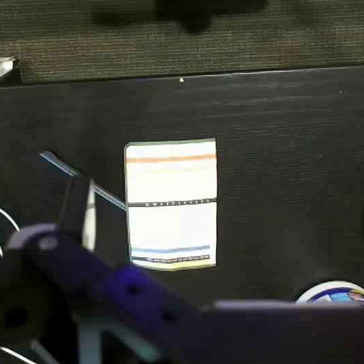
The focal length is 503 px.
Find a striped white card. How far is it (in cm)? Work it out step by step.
Position in the image: (172, 207)
Endpoints: (125, 207), (216, 203)
Span in pixels = √((216 − 125)² + (207 − 203)²) = 91 px
Physical span ≈ 10.3 cm
Distance = focal length × physical span ÷ span in pixels = 503 × 10.3 ÷ 91 = 56.9 cm
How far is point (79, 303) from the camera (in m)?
0.093
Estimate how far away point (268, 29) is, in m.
1.384
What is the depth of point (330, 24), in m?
1.387
